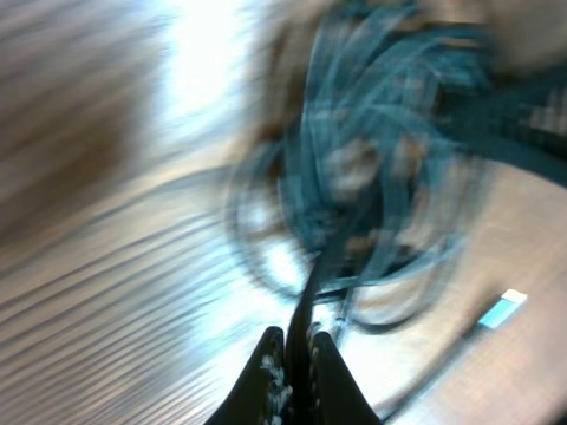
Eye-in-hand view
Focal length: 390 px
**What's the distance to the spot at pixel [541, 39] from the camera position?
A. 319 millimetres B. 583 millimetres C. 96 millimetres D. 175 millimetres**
D

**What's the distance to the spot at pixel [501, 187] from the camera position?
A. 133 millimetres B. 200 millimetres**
B

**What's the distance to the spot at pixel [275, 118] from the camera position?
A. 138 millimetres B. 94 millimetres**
A

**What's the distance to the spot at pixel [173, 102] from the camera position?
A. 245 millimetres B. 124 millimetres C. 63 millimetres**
B

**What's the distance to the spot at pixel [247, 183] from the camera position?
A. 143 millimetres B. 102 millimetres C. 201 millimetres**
A

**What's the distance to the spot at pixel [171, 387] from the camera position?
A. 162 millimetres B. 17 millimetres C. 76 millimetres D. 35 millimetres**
A

